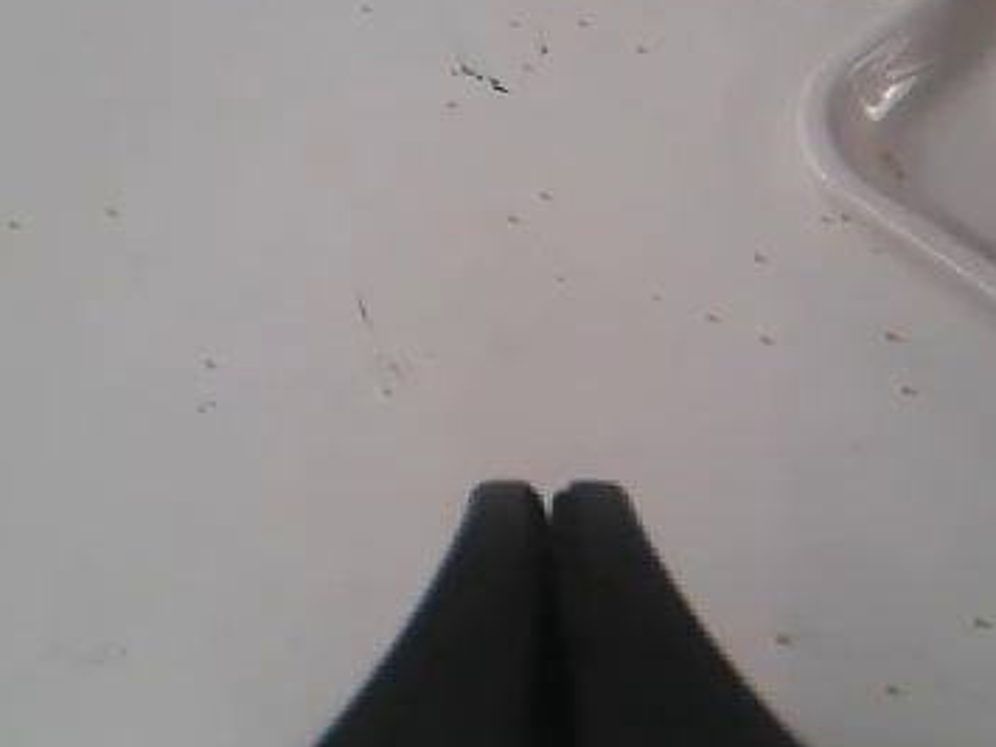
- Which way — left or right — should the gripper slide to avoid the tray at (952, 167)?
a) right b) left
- b
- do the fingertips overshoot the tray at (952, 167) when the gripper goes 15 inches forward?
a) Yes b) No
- a
